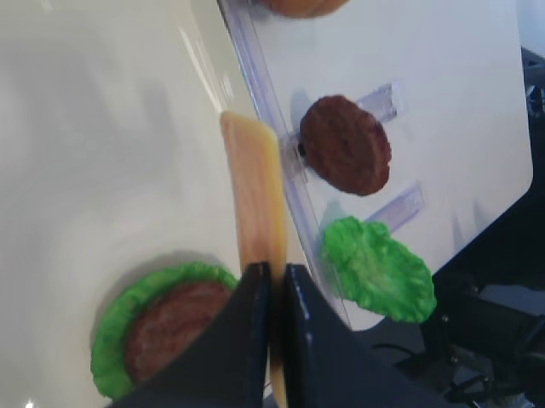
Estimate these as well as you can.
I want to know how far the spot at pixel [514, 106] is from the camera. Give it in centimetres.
59.6 centimetres.
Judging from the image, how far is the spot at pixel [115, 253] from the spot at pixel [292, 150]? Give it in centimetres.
17.1 centimetres.
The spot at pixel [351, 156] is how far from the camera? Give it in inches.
13.2 inches.
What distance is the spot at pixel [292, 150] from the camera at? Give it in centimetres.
37.5 centimetres.
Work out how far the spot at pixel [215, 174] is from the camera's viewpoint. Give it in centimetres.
33.5 centimetres.
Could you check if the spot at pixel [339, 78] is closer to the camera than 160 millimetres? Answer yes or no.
No.
